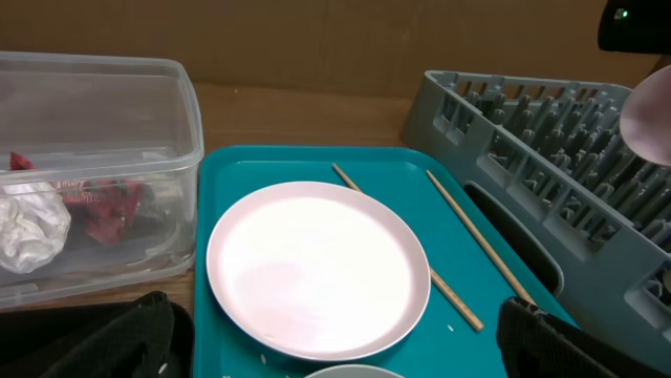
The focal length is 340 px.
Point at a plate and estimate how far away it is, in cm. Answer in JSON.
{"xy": [320, 277], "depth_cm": 28.6}
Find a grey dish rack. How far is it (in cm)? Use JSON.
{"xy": [590, 209], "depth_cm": 29.3}
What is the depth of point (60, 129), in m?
0.333
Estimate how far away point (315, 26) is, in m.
0.541
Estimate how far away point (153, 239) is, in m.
0.255
